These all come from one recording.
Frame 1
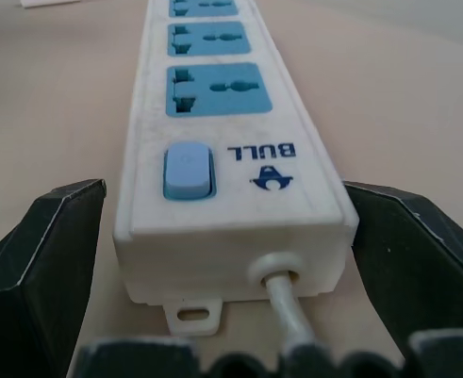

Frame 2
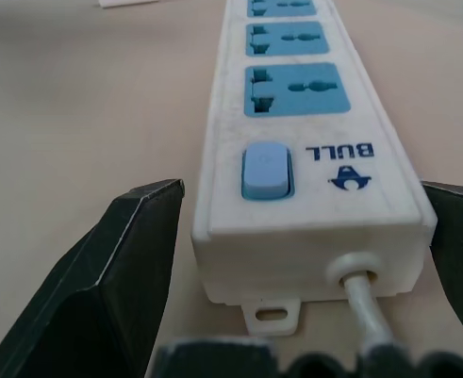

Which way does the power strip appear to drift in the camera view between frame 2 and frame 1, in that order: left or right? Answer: left
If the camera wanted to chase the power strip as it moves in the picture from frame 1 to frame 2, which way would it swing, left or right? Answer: right
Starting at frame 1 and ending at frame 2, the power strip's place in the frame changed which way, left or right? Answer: right
